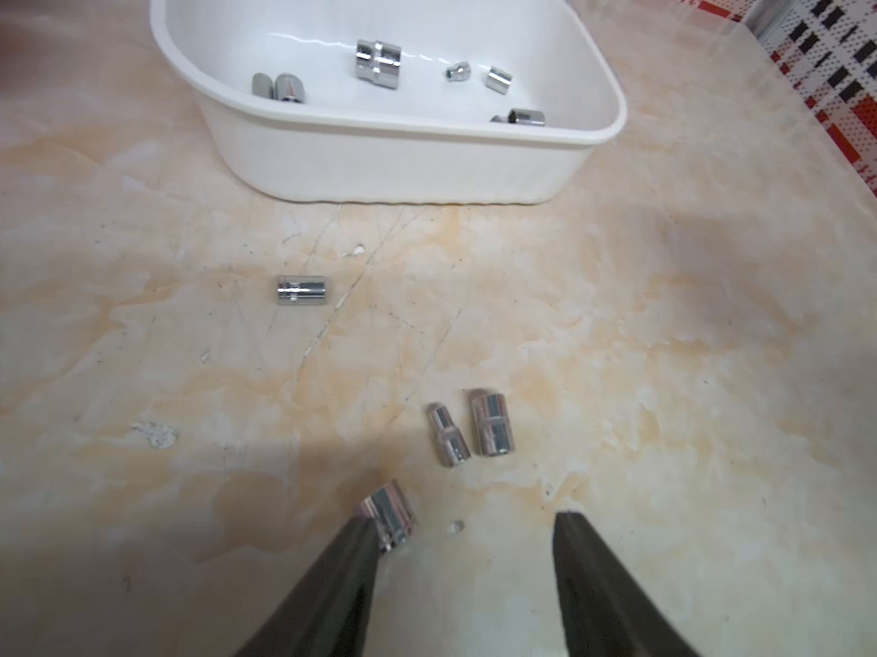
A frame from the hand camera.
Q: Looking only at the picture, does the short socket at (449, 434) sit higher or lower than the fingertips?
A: In the picture, the short socket at (449, 434) appears higher than the fingertips.
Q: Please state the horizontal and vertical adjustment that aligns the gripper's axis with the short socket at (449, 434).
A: You'd move 7 millimeters left and 30 millimeters down.
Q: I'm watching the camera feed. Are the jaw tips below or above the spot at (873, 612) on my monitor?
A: The jaw tips appear above the spot at (873, 612) in the picture.
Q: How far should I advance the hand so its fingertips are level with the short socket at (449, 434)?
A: I'd say 67 millimeters.
